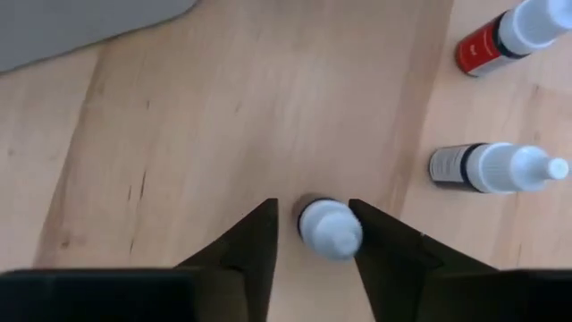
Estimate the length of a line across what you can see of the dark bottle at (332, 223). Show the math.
Actual size ≈ 1.7 cm
Edges: (318, 253), (343, 203)
Size in the image = √((343 − 318)² + (253 − 203)²) = 56 px
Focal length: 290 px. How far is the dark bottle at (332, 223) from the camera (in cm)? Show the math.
Distance = focal length × actual size ÷ size in the image = 290 × 1.7 ÷ 56 = 8.8 cm
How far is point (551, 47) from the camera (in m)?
0.137
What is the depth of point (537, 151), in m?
0.087
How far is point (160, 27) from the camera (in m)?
0.117
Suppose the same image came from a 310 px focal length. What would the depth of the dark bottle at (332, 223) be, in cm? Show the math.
Distance = focal length × actual size ÷ size in the image = 310 × 1.7 ÷ 56 = 9.4 cm
